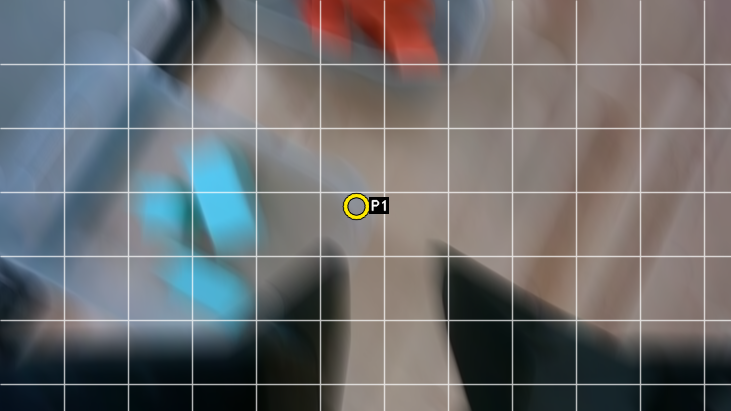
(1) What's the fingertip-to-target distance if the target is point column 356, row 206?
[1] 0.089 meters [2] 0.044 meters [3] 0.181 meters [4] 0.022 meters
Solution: [3] 0.181 meters
